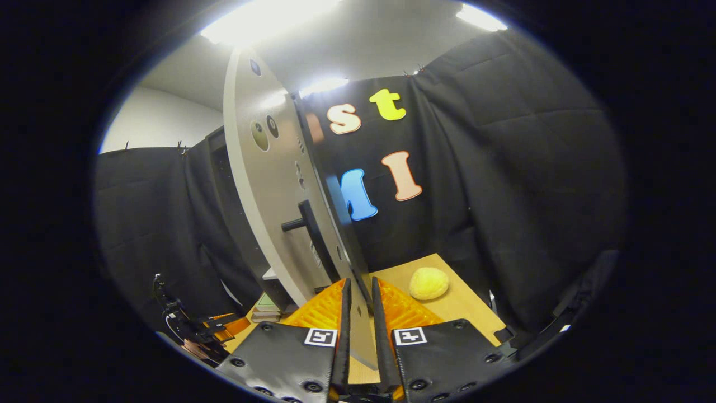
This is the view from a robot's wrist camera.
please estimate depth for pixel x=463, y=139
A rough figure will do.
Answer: 79 centimeters
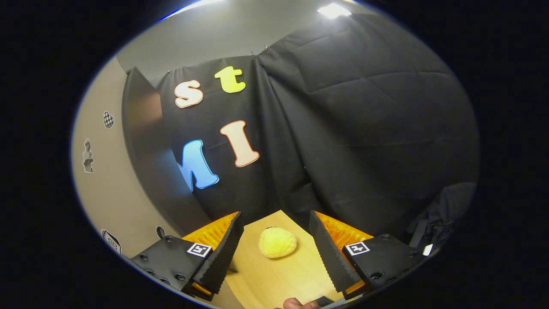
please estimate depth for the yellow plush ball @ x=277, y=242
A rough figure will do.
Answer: 45 centimeters
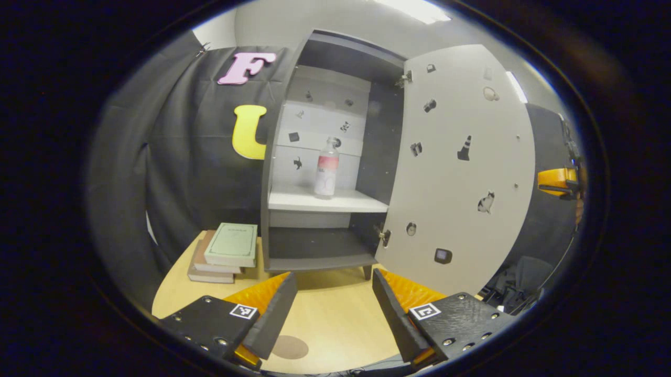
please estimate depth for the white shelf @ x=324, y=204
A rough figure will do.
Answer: 47 centimeters
